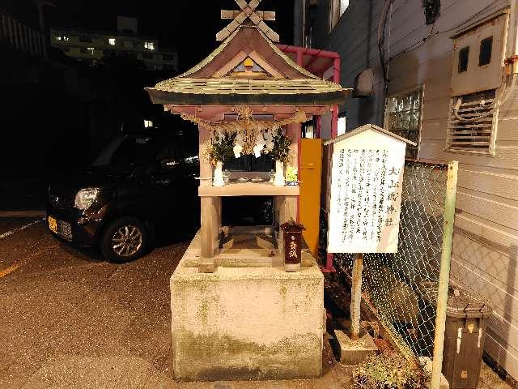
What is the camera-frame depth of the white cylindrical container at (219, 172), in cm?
391.8
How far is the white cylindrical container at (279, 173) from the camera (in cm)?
398.4
